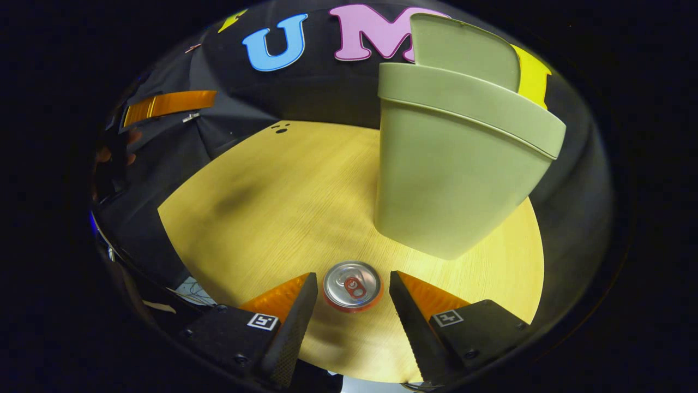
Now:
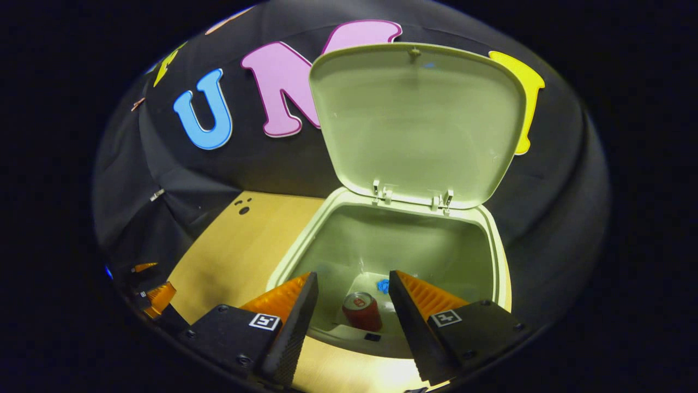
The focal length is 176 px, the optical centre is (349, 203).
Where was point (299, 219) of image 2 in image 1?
[340, 139]
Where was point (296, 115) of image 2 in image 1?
[368, 48]
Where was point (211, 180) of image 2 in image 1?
[251, 107]
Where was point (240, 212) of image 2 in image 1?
[276, 134]
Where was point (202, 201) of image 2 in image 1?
[235, 127]
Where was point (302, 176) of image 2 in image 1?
[354, 101]
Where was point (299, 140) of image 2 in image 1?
[364, 66]
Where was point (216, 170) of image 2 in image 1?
[262, 97]
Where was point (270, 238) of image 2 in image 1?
[309, 149]
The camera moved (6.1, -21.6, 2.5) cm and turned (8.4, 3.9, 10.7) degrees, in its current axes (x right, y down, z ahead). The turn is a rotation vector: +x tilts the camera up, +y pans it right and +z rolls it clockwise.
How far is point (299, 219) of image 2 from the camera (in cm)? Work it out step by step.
Match in image 1: (340, 139)
Lens distortion: too large to triangulate
Depth ~ 58.0 cm
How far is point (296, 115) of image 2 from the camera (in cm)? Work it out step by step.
Match in image 1: (368, 48)
Lens distortion: too large to triangulate
Depth ~ 32.8 cm
